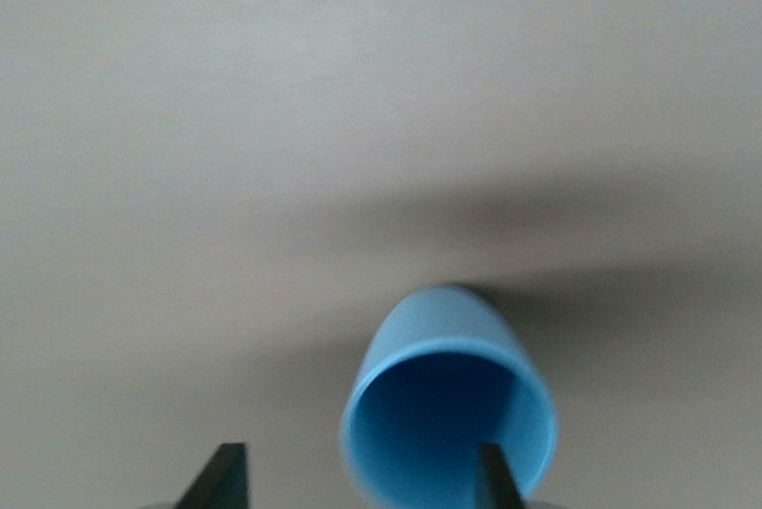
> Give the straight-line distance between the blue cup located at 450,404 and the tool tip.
4.8 inches in a straight line.
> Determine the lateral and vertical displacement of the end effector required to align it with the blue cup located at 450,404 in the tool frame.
It's 1.5 inches right and 0.9 inches down in the gripper's frame.
